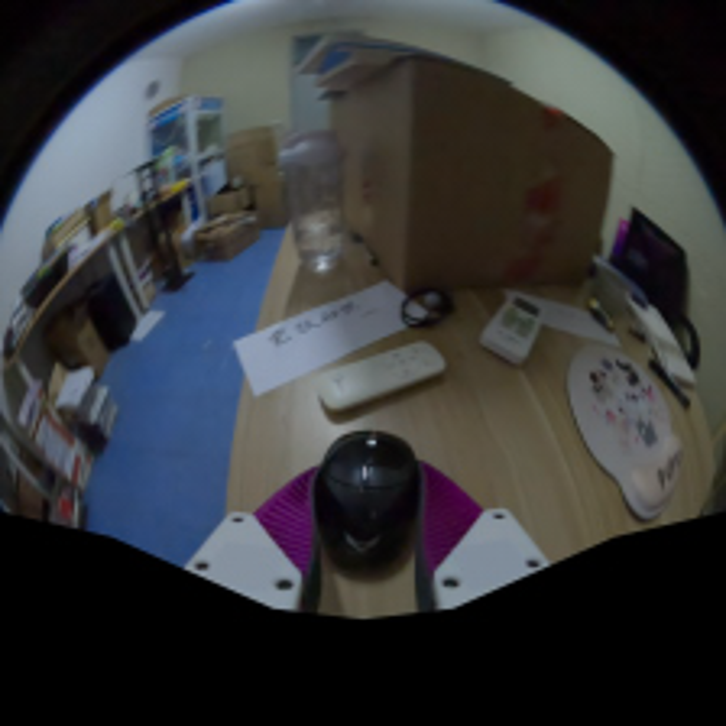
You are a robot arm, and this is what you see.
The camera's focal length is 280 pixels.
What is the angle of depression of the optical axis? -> 46 degrees
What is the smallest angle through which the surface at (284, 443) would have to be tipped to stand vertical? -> 90 degrees
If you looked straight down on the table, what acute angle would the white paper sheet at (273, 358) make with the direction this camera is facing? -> 55 degrees
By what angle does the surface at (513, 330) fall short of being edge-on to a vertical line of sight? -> 88 degrees
